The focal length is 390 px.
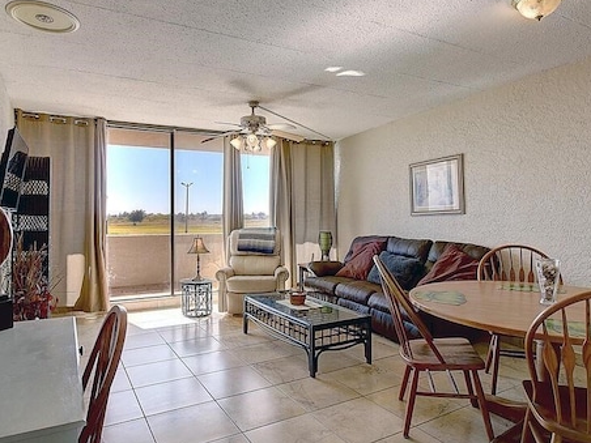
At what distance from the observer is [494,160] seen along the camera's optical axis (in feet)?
13.0

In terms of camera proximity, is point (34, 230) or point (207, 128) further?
point (207, 128)

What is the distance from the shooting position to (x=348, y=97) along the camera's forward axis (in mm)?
4080

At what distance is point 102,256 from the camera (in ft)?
15.4

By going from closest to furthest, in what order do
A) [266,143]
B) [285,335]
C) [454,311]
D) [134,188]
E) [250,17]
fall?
[454,311], [250,17], [285,335], [266,143], [134,188]

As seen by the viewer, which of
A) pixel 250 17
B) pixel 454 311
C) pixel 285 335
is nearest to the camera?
pixel 454 311

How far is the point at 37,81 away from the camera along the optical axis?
3.40m

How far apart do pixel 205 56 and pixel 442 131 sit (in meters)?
2.78

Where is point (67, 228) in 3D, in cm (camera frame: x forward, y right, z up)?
(460, -279, -8)

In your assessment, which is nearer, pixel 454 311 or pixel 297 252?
pixel 454 311

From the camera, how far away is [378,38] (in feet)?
9.11

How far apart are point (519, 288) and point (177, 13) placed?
269cm

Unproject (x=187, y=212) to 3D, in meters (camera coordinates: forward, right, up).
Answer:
(5.53, -1.56, 0.13)

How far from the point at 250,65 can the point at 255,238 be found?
8.34 ft

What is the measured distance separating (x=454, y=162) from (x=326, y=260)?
6.75 feet

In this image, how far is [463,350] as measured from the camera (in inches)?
91.6

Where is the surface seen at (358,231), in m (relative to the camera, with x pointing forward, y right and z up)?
(5.85, 0.92, -0.16)

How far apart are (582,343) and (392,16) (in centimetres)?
203

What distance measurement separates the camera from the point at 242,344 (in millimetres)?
3666

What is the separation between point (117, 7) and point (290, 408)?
265 centimetres

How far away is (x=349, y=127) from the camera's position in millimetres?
5423

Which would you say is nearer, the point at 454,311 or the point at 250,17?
the point at 454,311

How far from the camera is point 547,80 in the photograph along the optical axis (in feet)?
11.4
